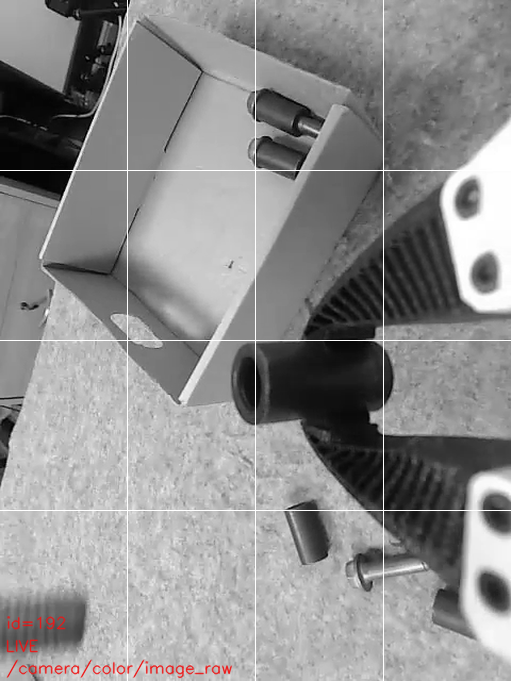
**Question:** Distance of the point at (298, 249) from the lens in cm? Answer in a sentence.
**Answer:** By my estimate, the point at (298, 249) is 27.4 centimetres from the camera.

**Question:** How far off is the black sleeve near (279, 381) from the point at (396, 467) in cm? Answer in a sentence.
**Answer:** The distance separating the point at (396, 467) and the black sleeve near (279, 381) is roughly 3.4 centimetres.

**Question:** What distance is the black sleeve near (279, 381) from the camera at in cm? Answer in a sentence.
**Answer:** From the lens, the black sleeve near (279, 381) is about 11.7 centimetres away.

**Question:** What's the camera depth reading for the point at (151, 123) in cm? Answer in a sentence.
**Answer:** The z-distance from the camera to the point at (151, 123) is 36.9 centimetres.

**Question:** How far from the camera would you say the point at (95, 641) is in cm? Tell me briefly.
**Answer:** The point at (95, 641) sits 45.1 centimetres from the camera.

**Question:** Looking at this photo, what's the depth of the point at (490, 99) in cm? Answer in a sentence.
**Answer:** By my estimate, the point at (490, 99) is 25.8 centimetres from the camera.

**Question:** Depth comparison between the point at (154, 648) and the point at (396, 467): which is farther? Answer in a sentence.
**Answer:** Looking at the point at (154, 648) and the point at (396, 467), the one further back is the point at (154, 648).

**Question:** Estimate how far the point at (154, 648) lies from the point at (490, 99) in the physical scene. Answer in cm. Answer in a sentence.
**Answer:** Measured in 3D, the distance from the point at (490, 99) to the point at (154, 648) is 45.9 centimetres.

